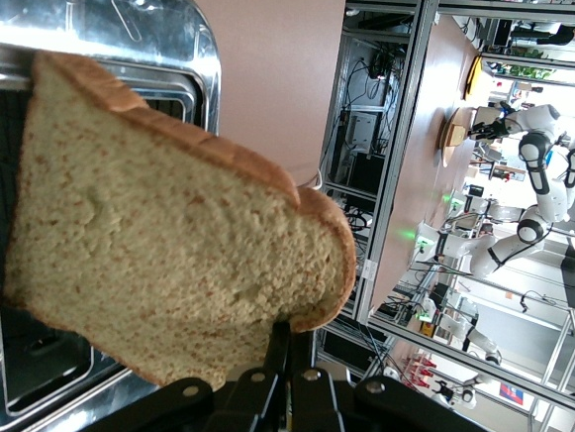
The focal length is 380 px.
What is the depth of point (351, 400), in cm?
10.9
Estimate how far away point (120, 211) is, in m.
0.138
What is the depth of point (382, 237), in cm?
142.0
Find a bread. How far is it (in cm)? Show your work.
Position in the image: (163, 243)
Endpoints: (20, 165), (316, 327)
Size in pixels = sqrt((316 - 20)^2 + (327 - 165)^2) = 337 px
Physical size ≈ 12.4 cm
Distance = focal length * physical size / size in pixels = 380 * 12.4 / 337 = 14.0 cm
